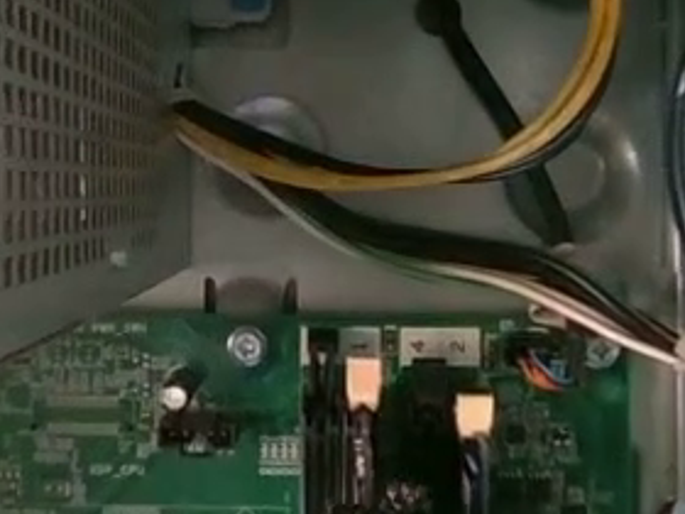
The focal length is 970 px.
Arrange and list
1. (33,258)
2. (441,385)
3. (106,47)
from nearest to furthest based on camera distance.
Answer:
1. (33,258)
2. (106,47)
3. (441,385)

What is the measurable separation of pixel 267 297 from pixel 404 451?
0.142 ft

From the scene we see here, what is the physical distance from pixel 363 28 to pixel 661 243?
0.080 metres

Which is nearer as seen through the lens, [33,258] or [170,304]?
[33,258]

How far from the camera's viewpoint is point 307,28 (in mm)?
210

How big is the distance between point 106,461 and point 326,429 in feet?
0.153

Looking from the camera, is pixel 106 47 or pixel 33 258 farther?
pixel 106 47

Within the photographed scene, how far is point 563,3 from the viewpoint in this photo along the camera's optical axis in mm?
211

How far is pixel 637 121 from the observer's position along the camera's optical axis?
21.2 cm

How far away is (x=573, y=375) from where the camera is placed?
20.5 centimetres

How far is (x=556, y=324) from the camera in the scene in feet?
0.664

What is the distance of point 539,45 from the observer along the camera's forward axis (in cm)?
21.1

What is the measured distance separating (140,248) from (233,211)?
0.184ft

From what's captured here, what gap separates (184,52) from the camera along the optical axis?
19.8 cm

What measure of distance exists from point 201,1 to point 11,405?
9.5cm

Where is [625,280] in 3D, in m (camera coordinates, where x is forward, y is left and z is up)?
(0.213, -0.061, -0.005)

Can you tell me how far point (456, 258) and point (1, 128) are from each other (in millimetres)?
124

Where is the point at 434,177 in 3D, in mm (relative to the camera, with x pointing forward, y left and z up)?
(165, -16, 14)

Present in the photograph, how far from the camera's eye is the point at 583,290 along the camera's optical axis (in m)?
0.196

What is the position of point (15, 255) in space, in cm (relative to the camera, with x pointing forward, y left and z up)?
(9.5, 3.2, 0.0)

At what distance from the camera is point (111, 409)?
205mm

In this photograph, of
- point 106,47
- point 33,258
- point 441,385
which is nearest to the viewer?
point 33,258
